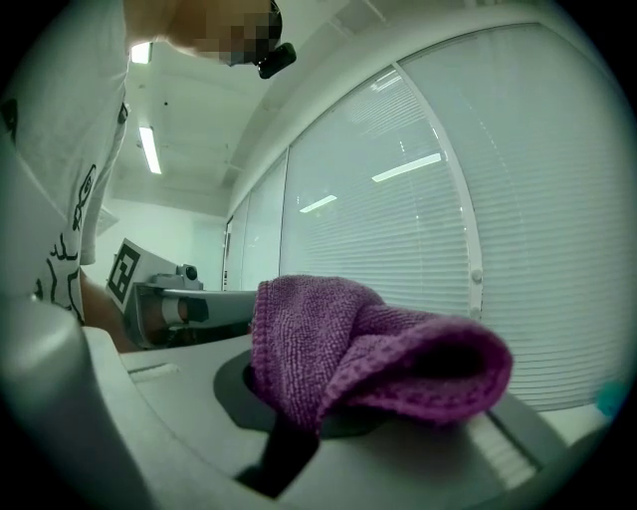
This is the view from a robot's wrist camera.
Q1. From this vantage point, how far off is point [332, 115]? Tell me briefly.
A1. About 87.8 centimetres.

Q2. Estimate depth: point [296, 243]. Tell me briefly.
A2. Maybe 101.7 centimetres.

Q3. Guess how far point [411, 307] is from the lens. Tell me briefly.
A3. About 45.5 centimetres.

